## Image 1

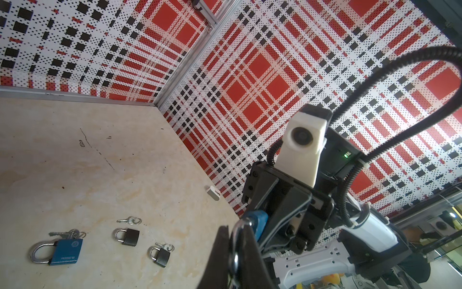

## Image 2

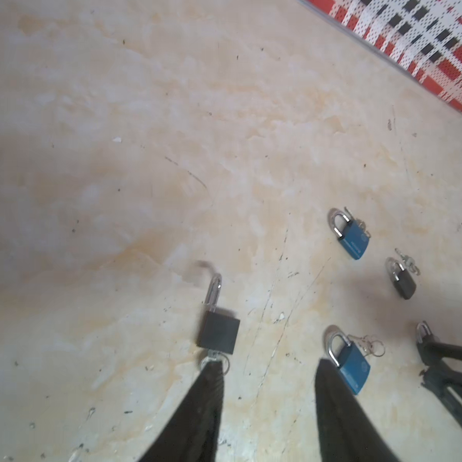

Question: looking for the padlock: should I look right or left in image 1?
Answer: left

